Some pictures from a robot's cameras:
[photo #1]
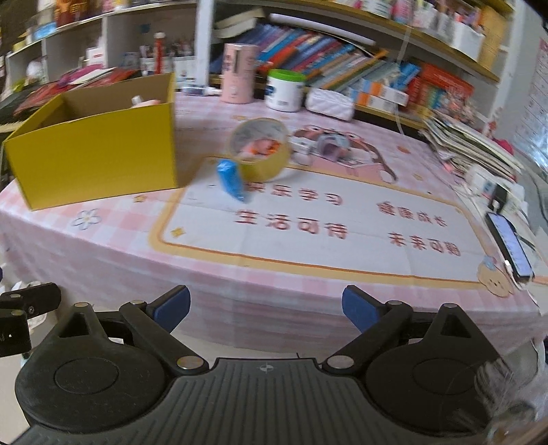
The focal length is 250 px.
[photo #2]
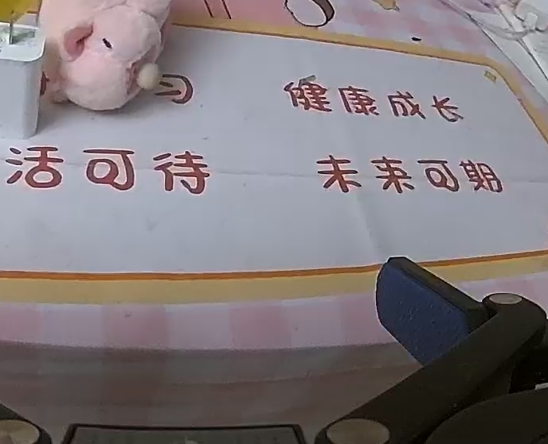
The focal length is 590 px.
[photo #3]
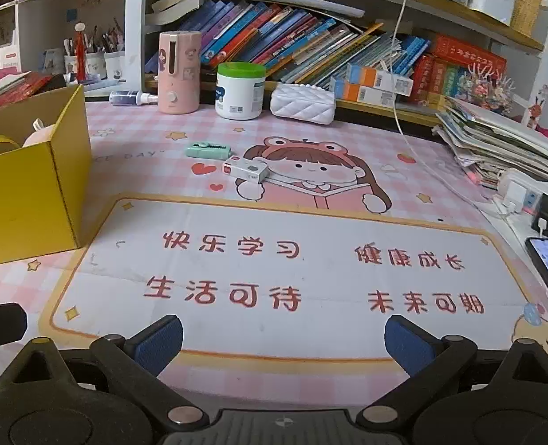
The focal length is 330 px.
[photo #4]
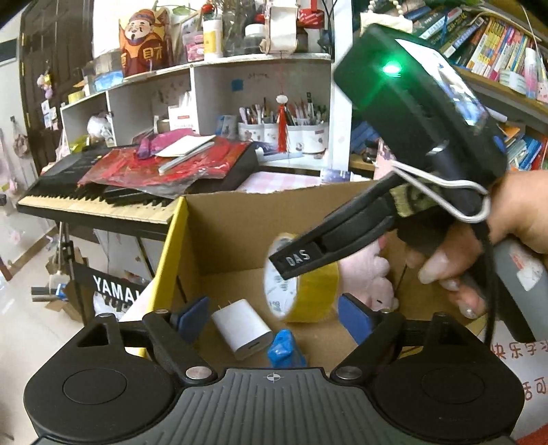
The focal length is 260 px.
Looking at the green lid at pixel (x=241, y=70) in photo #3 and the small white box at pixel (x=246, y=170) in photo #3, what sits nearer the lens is the small white box.
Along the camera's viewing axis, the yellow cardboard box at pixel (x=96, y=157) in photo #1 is 256 mm out.
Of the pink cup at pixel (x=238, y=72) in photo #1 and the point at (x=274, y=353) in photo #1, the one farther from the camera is the pink cup at pixel (x=238, y=72) in photo #1.
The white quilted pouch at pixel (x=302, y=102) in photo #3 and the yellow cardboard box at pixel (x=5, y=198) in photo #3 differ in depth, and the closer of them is the yellow cardboard box.
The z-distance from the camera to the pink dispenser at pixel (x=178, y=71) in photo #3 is 566 mm.
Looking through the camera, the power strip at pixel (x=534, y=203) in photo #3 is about 456 mm away.
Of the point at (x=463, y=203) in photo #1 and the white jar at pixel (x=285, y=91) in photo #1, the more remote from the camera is the white jar at pixel (x=285, y=91) in photo #1.
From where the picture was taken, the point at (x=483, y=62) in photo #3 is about 655 mm away.
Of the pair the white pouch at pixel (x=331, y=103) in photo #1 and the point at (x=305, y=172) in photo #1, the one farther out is the white pouch at pixel (x=331, y=103) in photo #1.
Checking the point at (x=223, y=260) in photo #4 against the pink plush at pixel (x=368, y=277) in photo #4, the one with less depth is the pink plush at pixel (x=368, y=277) in photo #4.
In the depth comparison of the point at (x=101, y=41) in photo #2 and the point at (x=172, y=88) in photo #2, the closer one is the point at (x=101, y=41) in photo #2.
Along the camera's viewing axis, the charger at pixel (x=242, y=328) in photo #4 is 236 mm out.
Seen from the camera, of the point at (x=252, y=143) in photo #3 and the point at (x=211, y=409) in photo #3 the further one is the point at (x=252, y=143) in photo #3.
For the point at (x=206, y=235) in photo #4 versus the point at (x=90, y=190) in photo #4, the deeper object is the point at (x=90, y=190) in photo #4.
